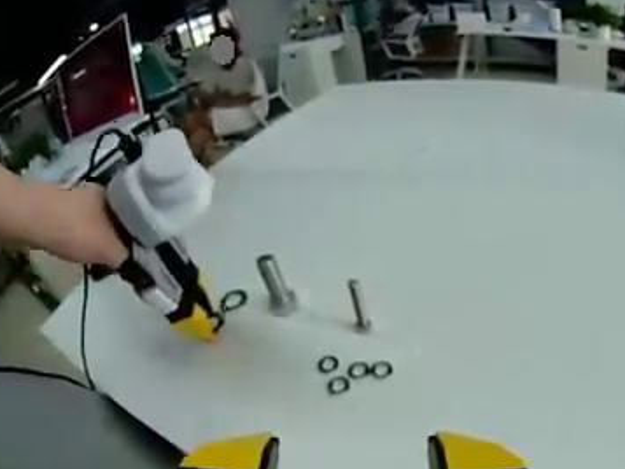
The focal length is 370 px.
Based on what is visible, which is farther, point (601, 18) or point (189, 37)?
point (189, 37)

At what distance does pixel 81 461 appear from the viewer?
0.286 meters

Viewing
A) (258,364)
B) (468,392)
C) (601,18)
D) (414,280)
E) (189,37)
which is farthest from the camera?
(189,37)

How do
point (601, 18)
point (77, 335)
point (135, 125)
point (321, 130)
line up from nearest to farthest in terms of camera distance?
1. point (77, 335)
2. point (135, 125)
3. point (321, 130)
4. point (601, 18)

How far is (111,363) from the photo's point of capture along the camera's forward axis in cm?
39.1

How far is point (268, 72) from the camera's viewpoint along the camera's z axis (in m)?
2.561

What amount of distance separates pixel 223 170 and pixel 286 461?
674 mm

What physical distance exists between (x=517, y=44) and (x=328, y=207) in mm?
4701

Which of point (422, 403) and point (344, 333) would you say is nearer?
point (422, 403)

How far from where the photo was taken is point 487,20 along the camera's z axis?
159.44 inches

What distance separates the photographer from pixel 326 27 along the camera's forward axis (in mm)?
4159

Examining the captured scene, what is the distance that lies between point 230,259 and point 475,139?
19.34 inches

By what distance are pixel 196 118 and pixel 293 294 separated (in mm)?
2489

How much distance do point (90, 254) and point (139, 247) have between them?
1.68 inches

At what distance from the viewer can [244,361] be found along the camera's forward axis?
13.62 inches

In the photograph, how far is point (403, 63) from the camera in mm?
4168

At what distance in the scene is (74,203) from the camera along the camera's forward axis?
247mm

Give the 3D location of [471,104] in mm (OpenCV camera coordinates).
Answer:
(385, -332, 818)

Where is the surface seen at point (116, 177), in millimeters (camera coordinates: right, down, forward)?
(-152, -47, 257)

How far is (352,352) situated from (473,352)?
10.9cm

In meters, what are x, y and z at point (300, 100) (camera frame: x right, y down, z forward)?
(-0.133, -1.344, 3.541)

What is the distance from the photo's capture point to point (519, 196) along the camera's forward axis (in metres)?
0.456

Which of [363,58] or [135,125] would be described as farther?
[363,58]
